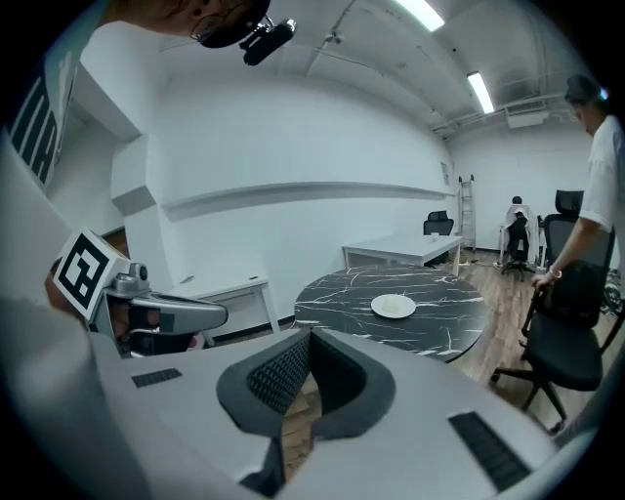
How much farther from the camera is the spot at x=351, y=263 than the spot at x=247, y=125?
approximately 0.65 meters
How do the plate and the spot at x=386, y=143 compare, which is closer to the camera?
the plate
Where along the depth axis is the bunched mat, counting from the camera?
I can't spot any bunched mat.
